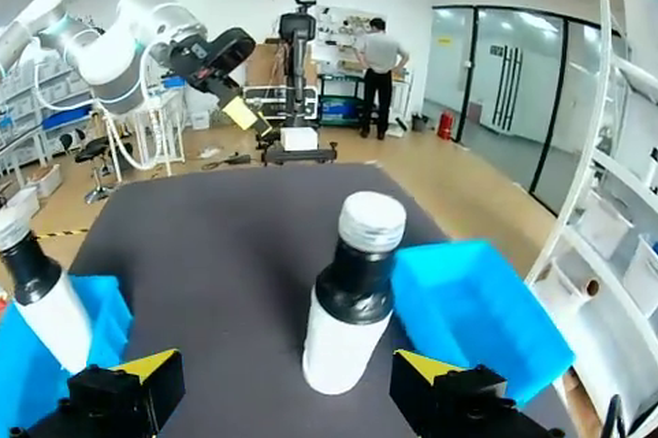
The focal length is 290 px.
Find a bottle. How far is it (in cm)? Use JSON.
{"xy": [350, 297], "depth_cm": 19.1}
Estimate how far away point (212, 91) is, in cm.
30.6
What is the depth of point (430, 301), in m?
0.280
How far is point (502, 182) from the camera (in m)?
2.691
